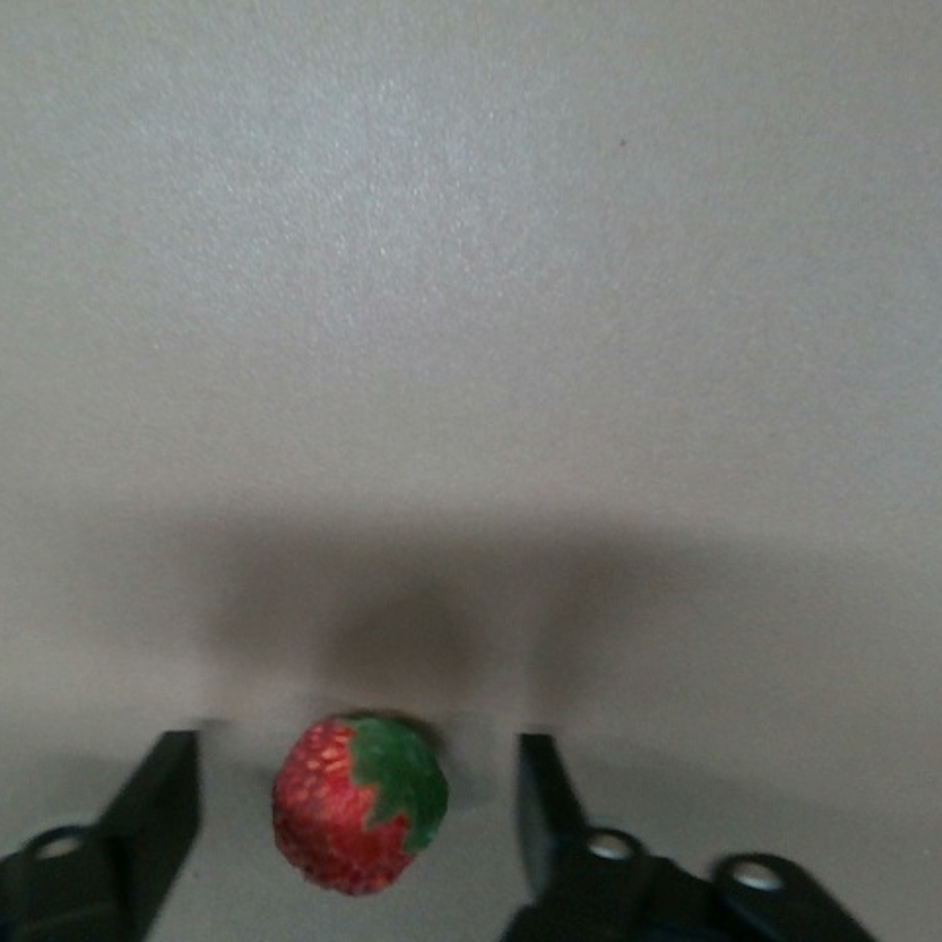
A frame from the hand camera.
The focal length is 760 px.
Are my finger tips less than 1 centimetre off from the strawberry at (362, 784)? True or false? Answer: false
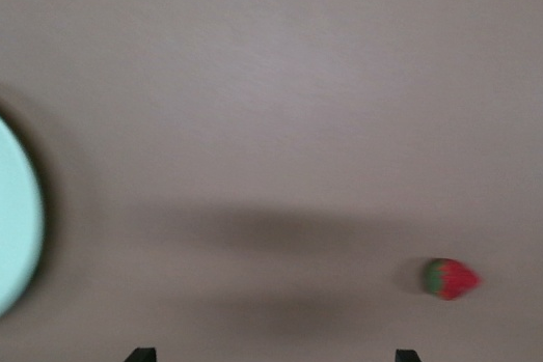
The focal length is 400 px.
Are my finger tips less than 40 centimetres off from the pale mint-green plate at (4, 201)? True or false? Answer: true
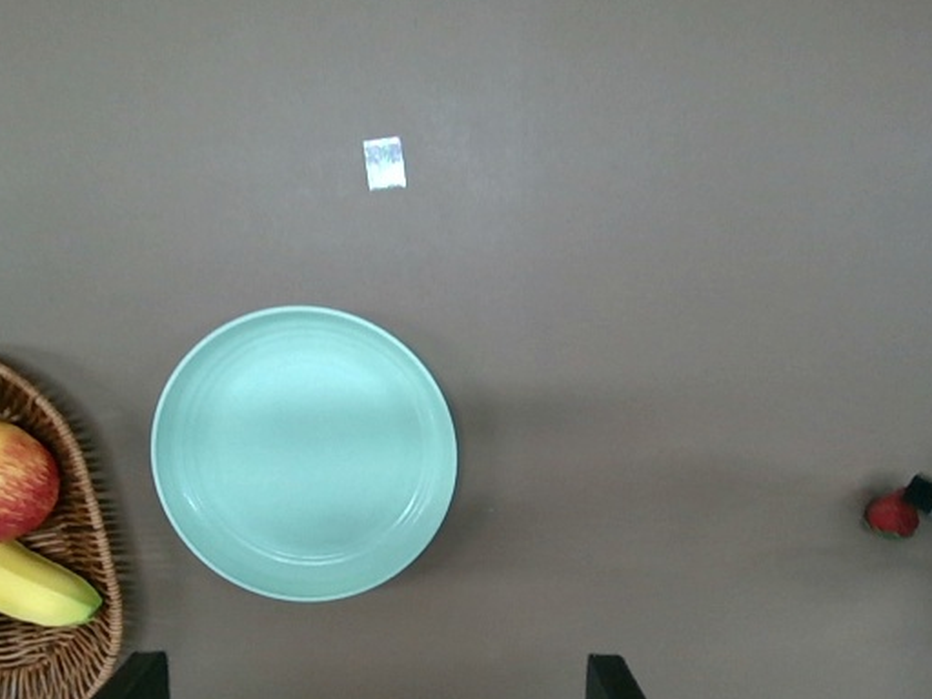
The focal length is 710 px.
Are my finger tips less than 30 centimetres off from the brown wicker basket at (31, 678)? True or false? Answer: false
